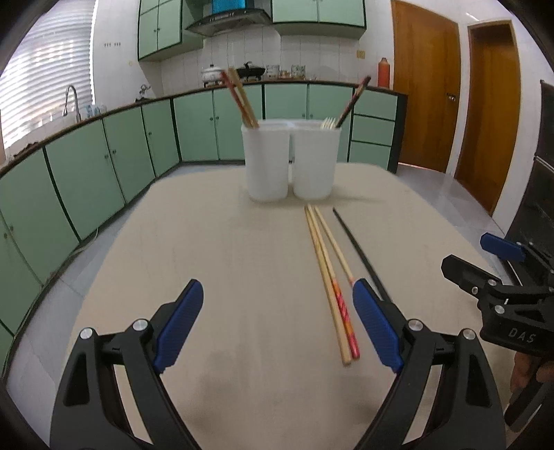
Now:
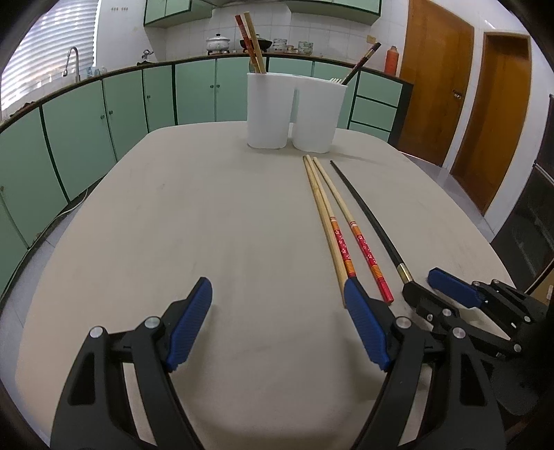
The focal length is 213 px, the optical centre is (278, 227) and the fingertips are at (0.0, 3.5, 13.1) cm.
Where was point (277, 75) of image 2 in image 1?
[270, 129]
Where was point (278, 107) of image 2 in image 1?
[275, 158]
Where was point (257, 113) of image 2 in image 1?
[255, 166]
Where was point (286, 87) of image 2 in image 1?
[281, 138]
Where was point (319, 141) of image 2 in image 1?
[319, 187]
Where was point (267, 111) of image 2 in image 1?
[266, 165]
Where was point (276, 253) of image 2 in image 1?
[284, 320]
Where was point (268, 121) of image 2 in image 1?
[267, 173]
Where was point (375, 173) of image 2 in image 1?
[376, 215]
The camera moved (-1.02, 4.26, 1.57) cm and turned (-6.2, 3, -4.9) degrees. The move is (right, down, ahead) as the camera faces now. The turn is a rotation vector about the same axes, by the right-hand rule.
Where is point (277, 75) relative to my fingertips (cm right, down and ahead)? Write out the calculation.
Same point in image 1: (270, 129)
Lens distortion: too large to triangulate
Depth ≈ 23.8 cm
Right of the camera ≈ -0.2 cm
Down from the camera ≈ -20.8 cm
Offset = (right, down, depth) − fingertips = (-0.2, -20.8, 23.8) − (0.0, 3.5, 13.1) = (-0.2, -24.3, 10.7) cm
Between the fingers? no
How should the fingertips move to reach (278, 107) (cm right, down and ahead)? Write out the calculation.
Same point in image 1: (275, 158)
Lens distortion: too large to triangulate
Depth ≈ 27.7 cm
Right of the camera ≈ 0.0 cm
Down from the camera ≈ -17.4 cm
Offset = (right, down, depth) − fingertips = (0.0, -17.4, 27.7) − (0.0, 3.5, 13.1) = (0.0, -20.9, 14.6) cm
Between the fingers? no
